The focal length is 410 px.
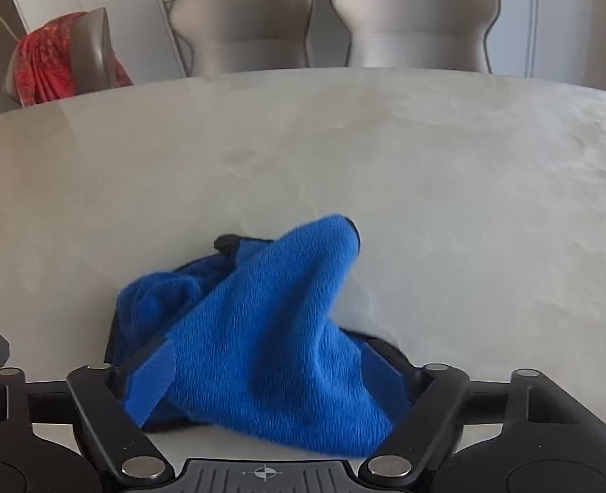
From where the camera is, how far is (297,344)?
9.17 inches

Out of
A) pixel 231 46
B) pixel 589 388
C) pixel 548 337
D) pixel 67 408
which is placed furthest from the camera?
pixel 231 46

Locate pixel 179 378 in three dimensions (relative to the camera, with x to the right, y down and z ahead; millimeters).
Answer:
(-72, 78, 229)

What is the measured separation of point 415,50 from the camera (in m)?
1.039

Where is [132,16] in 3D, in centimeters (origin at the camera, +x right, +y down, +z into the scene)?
(-63.5, -89.2, 132.5)

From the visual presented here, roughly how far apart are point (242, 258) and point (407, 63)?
3.168 feet

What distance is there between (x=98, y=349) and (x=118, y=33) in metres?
1.537

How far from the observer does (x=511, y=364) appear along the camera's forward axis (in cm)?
25.5

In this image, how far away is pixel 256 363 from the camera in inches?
9.39

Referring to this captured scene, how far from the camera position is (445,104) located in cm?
49.7

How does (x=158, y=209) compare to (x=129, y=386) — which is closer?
(x=129, y=386)

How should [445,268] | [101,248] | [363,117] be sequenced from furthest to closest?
[363,117] > [101,248] > [445,268]

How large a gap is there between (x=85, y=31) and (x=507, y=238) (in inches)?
47.78

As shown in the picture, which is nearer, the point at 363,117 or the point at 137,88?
the point at 363,117

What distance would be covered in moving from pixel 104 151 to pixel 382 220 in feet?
1.387

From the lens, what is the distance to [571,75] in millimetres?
1113

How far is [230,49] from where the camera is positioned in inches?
45.43

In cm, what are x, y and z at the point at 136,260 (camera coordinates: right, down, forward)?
(-16.2, 1.3, 38.3)

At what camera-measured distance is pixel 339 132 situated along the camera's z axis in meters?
0.479

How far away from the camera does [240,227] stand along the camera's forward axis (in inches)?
15.40

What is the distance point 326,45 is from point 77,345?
3.949 feet

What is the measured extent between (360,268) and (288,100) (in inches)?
12.59

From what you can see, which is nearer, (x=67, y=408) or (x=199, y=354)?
(x=67, y=408)
